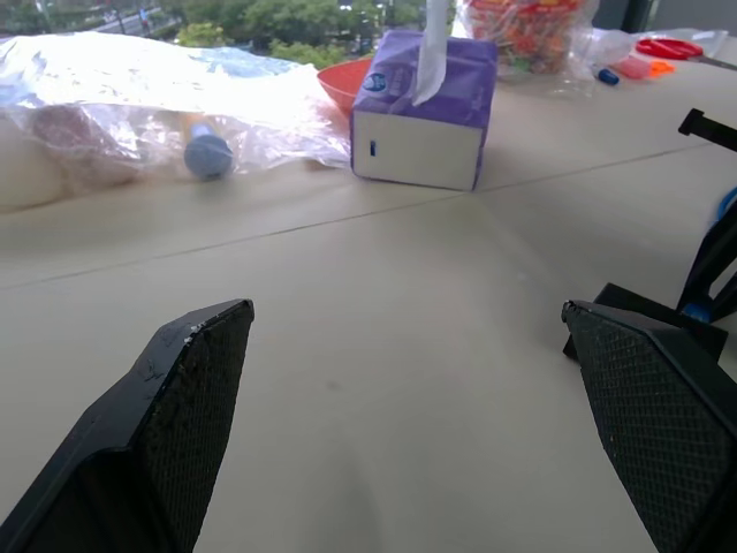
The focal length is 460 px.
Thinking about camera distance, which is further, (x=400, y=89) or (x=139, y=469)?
(x=400, y=89)

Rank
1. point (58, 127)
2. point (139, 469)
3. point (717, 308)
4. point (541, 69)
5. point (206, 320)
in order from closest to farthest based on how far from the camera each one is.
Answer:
point (139, 469), point (206, 320), point (717, 308), point (58, 127), point (541, 69)

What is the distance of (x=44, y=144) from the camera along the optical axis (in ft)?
0.900

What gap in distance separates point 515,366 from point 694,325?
8.1 centimetres

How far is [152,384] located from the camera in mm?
63

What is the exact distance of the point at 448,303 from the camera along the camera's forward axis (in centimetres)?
22.2

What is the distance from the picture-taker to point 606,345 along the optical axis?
0.272ft

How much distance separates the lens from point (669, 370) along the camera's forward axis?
6.6 cm

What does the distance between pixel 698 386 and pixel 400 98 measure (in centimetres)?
25.9

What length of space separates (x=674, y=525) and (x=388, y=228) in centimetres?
22.8

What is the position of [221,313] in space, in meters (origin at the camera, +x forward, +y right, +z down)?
(0.085, -0.028, 0.006)

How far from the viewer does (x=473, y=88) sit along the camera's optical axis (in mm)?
294

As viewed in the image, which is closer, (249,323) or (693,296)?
(249,323)

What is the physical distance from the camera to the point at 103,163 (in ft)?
0.955

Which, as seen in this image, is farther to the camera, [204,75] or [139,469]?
[204,75]

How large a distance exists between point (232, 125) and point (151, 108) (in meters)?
0.052

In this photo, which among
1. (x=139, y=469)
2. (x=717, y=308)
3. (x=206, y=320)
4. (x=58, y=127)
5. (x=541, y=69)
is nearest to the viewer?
(x=139, y=469)

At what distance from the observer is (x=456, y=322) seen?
8.31 inches

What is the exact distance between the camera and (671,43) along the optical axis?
64.4 centimetres

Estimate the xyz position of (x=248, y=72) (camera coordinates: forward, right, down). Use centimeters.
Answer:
(38.5, -10.4, -17.8)

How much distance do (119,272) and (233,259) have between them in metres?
0.060

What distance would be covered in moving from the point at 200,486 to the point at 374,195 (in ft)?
0.851

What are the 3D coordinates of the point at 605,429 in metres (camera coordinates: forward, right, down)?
(0.085, 0.044, 0.028)
